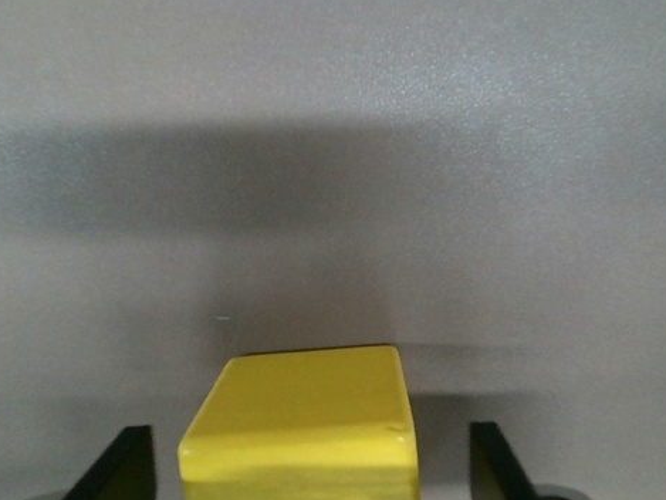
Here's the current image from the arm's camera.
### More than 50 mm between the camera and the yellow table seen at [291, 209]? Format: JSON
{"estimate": null}

### For this image, determine the depth of the point at [554, 266]. Use mm. Format: JSON
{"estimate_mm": 154}

